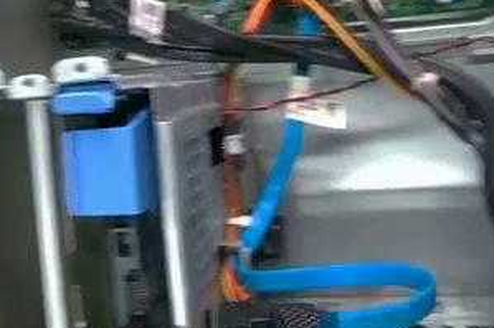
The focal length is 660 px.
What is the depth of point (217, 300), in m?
0.248
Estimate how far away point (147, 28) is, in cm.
26.9
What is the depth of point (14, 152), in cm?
30.4
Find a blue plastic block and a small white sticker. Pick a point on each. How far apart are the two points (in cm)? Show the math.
Blue plastic block: at (113, 172), depth ~ 19.6 cm
Small white sticker: at (146, 9), depth ~ 26.4 cm
Offset across the image ~ 5.6 cm
Depth offset = 26.4 - 19.6 = 6.8 cm
Distance = sqrt(offset across the image**2 + depth offset**2) = sqrt(5.6**2 + 6.8**2) = 8.8 cm
